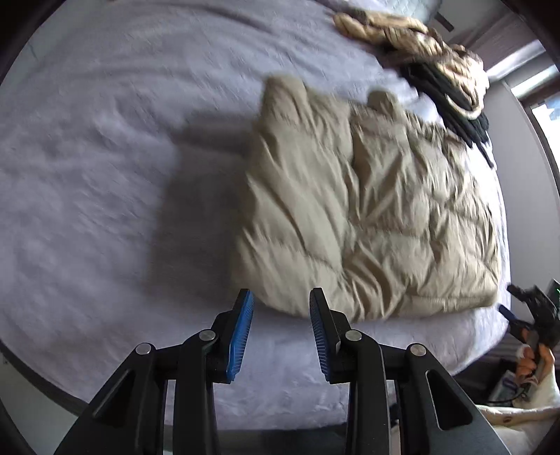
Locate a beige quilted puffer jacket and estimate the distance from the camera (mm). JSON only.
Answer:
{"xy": [370, 210], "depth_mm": 194}

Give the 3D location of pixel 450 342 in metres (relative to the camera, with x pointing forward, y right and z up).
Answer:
(0.273, 0.318, -0.193)

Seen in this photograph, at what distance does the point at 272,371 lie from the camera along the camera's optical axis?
18.6cm

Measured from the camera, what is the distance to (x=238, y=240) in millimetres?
157

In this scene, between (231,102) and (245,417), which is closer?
(245,417)

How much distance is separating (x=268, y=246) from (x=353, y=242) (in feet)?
0.274

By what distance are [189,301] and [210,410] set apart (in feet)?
0.533

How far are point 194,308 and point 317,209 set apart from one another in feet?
0.481

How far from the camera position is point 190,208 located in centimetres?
21.3

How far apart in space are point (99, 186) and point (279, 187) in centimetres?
21.5

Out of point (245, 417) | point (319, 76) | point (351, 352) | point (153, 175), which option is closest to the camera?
point (351, 352)

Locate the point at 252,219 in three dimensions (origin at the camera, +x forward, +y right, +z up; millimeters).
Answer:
(159, -20, 14)

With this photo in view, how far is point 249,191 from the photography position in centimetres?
16.3

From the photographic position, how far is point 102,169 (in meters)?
0.188

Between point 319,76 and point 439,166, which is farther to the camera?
point 319,76

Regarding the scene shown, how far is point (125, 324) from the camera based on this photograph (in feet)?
0.538

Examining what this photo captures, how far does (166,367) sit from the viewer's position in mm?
61

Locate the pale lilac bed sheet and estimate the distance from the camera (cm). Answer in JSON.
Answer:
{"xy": [105, 174], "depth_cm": 18.9}

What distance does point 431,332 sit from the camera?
0.842 feet
